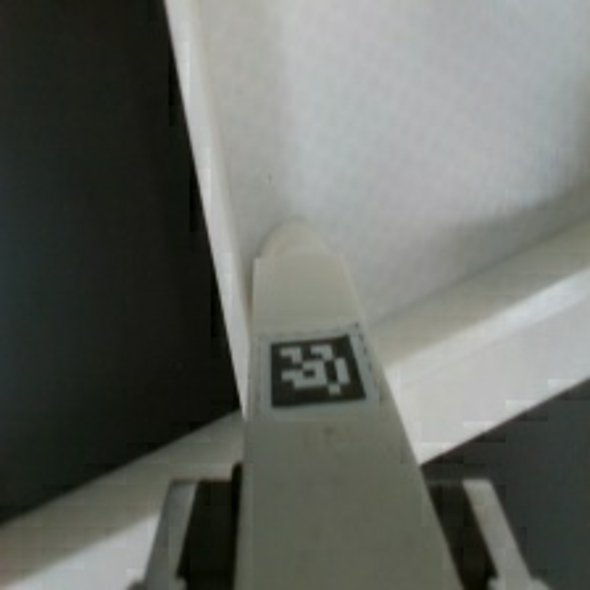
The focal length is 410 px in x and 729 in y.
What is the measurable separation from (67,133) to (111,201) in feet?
0.068

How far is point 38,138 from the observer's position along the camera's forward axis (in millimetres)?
158

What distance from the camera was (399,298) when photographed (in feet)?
0.592

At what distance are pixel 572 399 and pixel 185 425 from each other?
0.185 m

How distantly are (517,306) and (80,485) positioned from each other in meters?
0.188

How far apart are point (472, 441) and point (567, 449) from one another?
0.051 m

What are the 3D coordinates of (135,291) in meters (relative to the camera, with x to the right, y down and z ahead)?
(-0.067, 0.000, 0.172)

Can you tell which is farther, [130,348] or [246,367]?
[130,348]

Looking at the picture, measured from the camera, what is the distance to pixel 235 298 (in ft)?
0.490

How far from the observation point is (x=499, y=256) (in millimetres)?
181

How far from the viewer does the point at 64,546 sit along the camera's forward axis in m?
0.165

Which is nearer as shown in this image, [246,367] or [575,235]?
[246,367]

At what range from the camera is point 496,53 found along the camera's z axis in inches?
6.63

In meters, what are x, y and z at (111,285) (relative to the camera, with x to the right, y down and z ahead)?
(-0.077, -0.001, 0.171)

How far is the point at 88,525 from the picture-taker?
0.553 feet

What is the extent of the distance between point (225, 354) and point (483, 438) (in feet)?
0.410

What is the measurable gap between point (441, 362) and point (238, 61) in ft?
0.332

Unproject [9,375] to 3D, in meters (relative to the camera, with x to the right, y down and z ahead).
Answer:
(-0.120, 0.020, 0.172)

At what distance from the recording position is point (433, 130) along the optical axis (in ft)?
0.560

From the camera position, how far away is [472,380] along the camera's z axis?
0.163 metres
